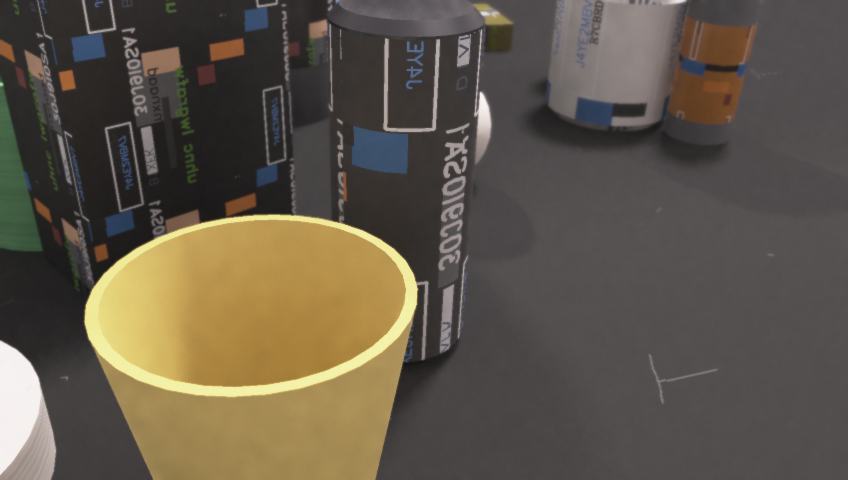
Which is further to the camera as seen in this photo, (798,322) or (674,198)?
(674,198)

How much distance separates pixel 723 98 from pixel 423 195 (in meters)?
0.322

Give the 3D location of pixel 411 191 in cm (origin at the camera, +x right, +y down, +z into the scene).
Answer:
(-0.4, -1.6, 25.7)

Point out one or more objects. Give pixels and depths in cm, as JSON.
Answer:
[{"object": "cup", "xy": [256, 334], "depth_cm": 24.5}]

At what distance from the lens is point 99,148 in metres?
0.286

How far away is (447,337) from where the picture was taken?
29.8cm

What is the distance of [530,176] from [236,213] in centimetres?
19.1

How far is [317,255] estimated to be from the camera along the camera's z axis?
0.774 feet

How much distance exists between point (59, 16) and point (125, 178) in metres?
0.066

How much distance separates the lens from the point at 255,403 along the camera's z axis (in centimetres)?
16.6

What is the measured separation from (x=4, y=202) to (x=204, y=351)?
0.177 m

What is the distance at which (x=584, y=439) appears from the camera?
10.52 inches

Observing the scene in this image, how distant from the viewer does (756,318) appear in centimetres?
33.7

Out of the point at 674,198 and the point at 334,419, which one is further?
the point at 674,198

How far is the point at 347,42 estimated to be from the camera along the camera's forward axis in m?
0.239

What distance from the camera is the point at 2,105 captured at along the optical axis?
32.8 centimetres

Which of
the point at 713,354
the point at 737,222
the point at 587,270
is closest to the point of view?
the point at 713,354

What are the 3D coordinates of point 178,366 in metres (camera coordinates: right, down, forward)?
(-0.074, 0.038, 0.230)
